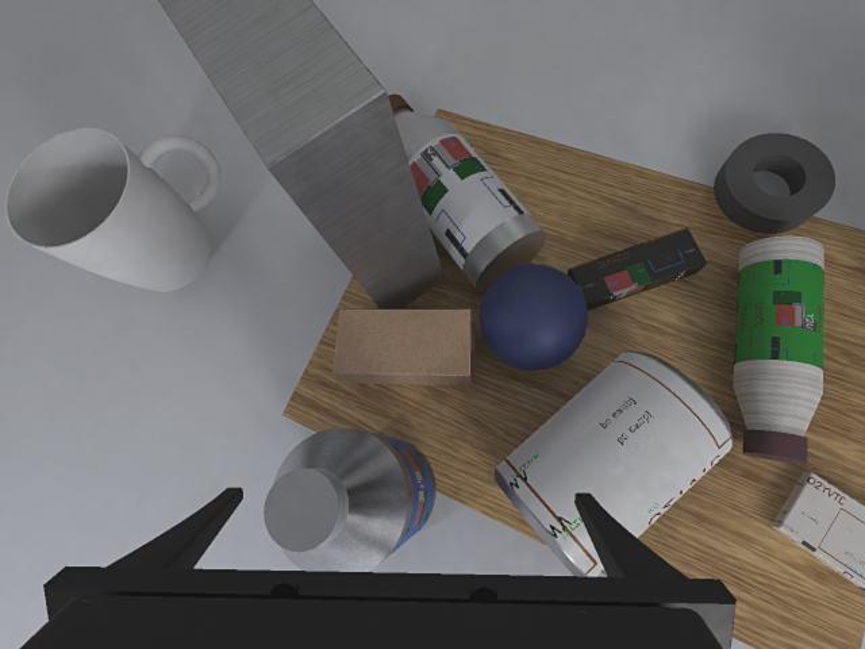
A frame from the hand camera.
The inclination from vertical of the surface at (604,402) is 48°.
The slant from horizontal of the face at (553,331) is 36°.
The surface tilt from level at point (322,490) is 0°.
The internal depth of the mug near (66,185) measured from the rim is 3.7 inches.
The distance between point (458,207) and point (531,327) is 3.6 inches.
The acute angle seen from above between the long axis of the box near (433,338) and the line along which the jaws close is 2°.
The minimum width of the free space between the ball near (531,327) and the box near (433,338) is 0.2 inches.
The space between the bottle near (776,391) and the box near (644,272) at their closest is 0.7 inches.
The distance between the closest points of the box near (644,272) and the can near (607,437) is 1.6 inches.
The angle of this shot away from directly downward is 18°.
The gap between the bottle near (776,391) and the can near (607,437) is 0.7 inches.
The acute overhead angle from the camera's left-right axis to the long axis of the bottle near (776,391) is 78°.
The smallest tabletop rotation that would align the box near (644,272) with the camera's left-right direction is 18°.
